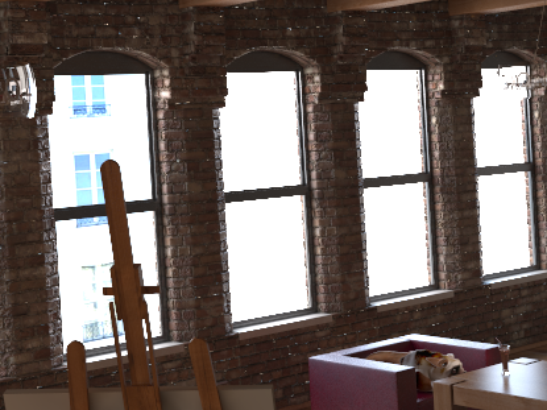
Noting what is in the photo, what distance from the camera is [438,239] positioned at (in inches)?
413

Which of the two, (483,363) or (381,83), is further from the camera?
(381,83)

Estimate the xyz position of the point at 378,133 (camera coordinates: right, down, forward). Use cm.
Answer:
(91, -62, 1010)

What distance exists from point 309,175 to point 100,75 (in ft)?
6.80

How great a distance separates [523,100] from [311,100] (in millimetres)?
2881

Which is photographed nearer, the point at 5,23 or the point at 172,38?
the point at 5,23

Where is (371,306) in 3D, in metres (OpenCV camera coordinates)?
(0.81, 0.84, 9.80)

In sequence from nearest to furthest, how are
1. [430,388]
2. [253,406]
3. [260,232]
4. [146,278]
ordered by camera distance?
[253,406] < [430,388] < [146,278] < [260,232]

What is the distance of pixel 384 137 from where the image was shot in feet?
33.3

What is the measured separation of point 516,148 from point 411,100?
150cm

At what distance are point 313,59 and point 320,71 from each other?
12cm

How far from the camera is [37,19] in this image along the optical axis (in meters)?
7.53

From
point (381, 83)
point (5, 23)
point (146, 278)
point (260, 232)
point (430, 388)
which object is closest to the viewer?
point (5, 23)

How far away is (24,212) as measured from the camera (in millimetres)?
7736

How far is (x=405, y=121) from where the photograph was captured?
33.8 feet

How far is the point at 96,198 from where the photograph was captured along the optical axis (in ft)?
27.3

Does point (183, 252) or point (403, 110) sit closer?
point (183, 252)

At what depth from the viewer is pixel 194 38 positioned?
8.36m

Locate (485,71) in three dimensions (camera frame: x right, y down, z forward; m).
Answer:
(2.01, -1.26, 11.01)

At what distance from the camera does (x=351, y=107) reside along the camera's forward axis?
31.6 ft

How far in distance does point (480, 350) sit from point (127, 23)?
3.36m

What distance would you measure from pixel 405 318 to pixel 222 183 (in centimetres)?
223

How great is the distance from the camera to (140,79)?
8528mm
